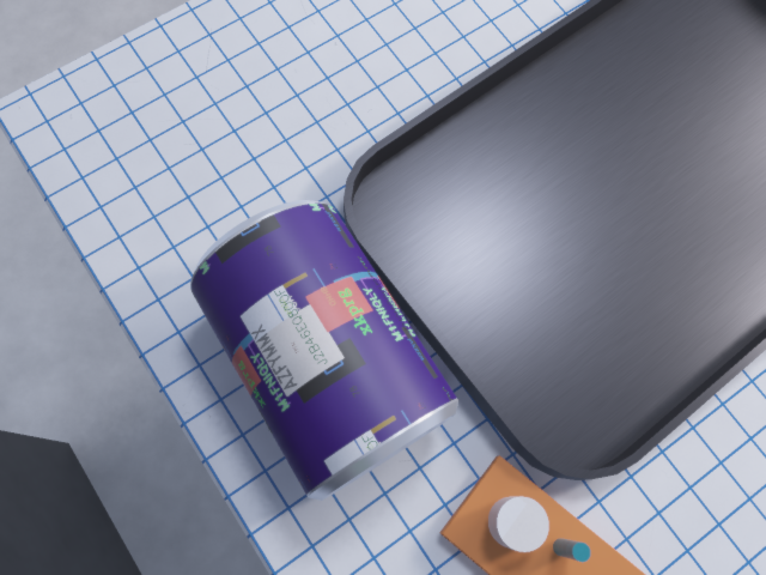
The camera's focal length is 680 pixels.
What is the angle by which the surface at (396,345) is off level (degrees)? 39°
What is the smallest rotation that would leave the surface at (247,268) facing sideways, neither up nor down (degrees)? 71°
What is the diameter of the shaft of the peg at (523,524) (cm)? 2.2 cm
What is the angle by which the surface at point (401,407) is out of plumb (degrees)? 73°
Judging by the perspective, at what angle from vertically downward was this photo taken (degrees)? 17°
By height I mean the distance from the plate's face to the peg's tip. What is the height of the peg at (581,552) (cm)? 2.9 cm
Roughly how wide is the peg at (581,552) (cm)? 0.8 cm
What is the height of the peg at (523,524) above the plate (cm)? 2.1 cm
